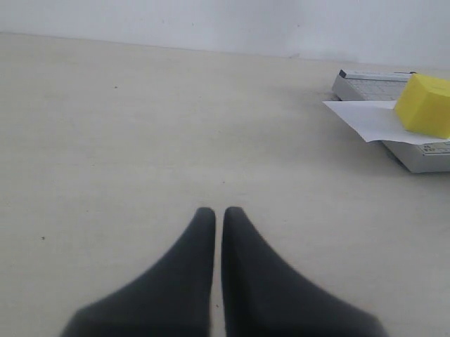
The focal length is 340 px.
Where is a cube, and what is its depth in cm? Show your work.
Location: (422, 107)
Endpoints: (419, 132), (431, 77)
Size in pixels = √((431 - 419)² + (132 - 77)²) = 56 px
Real size ≈ 7.7 cm
Depth = focal length · real size / size in pixels = 340 · 7.7 / 56 = 46.8 cm
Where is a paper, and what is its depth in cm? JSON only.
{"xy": [373, 119], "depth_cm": 47.9}
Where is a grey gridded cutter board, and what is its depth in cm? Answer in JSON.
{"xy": [354, 86], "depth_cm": 56.1}
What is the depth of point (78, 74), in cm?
52.2
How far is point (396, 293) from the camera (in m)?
0.31
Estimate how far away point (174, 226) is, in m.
0.32
